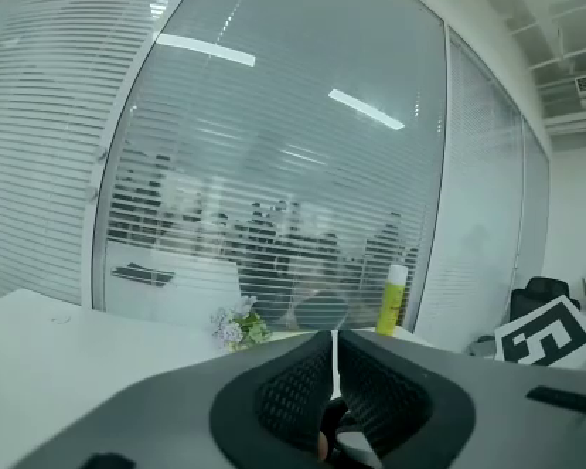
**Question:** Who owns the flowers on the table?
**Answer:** The photo can't tell that.

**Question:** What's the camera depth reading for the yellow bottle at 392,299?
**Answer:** 0.56 m

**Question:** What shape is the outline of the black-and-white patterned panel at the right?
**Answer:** It is roughly square, seen at a tilt.

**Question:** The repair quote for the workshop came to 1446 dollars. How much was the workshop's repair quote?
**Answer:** The repair quote was 1446 dollars.

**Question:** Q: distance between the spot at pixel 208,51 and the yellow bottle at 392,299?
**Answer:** 0.87 m

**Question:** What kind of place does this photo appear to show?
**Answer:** It appears to be an indoor office-like room with large glass panels.

